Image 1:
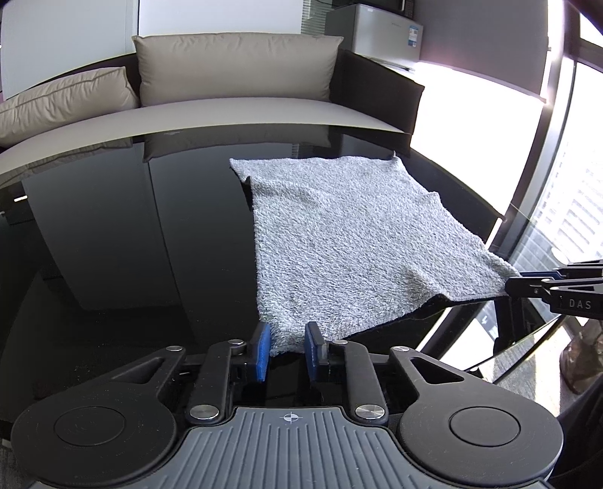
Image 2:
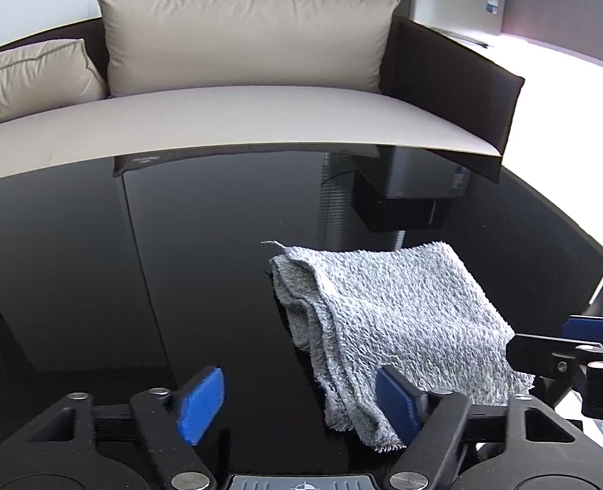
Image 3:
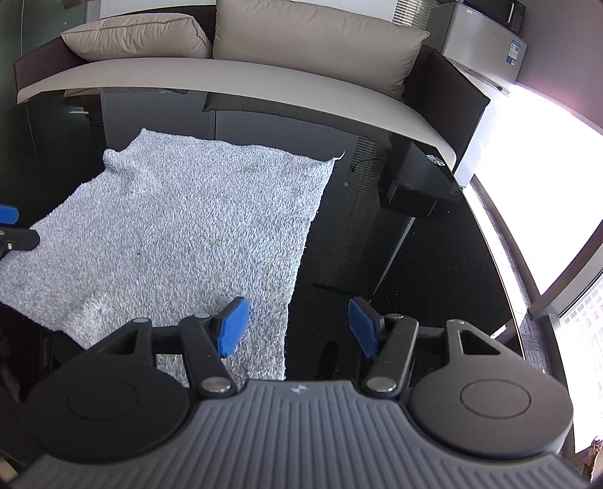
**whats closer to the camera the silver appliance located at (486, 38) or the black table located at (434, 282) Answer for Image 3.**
the black table

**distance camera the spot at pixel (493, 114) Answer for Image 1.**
~92.6 cm

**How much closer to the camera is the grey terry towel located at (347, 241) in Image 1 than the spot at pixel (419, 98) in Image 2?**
87.9 cm

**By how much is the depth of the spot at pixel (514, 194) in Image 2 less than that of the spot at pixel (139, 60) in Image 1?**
47.7 cm

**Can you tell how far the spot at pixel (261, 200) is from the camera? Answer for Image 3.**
~27.5 cm

